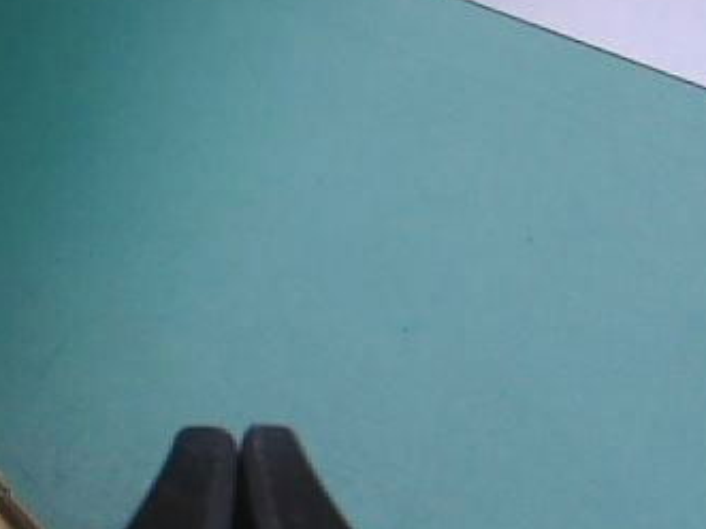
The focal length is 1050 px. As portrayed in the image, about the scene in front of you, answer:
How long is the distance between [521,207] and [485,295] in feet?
0.182

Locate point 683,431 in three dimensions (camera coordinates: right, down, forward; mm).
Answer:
(150, 76, 514)

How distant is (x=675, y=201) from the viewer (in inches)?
22.62

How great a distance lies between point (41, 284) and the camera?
0.464 metres

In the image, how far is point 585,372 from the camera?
1.717 feet

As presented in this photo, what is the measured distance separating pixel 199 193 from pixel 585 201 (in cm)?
20.1

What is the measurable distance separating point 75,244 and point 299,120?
137mm

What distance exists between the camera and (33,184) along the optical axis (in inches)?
19.16

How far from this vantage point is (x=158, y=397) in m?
0.455

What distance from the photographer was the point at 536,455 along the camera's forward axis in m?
0.500

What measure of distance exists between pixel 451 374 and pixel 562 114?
0.168m

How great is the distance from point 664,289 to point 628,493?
0.352ft

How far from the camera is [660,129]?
1.942ft

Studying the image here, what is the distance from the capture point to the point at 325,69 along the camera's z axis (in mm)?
561

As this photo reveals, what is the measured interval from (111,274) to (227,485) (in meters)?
0.388

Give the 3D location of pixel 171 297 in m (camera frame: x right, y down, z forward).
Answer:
(-0.083, 0.015, 0.481)

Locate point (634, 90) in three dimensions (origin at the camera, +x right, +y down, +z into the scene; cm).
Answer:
(15.2, -9.5, 59.8)

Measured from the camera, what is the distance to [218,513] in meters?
0.097
